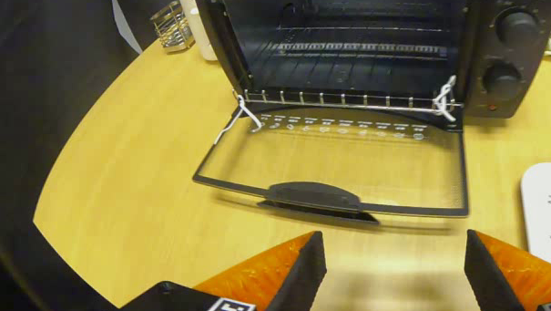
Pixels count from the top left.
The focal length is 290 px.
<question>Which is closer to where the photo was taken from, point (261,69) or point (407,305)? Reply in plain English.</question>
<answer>Pretty sure it's point (407,305).</answer>
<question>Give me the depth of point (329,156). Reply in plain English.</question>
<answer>Roughly 31.2 centimeters.</answer>
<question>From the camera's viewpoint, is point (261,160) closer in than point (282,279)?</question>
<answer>No.</answer>
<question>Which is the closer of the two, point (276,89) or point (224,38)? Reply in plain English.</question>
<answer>Should be point (224,38).</answer>
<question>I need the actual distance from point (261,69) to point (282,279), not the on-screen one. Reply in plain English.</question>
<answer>Roughly 29.4 centimeters in a straight line.</answer>
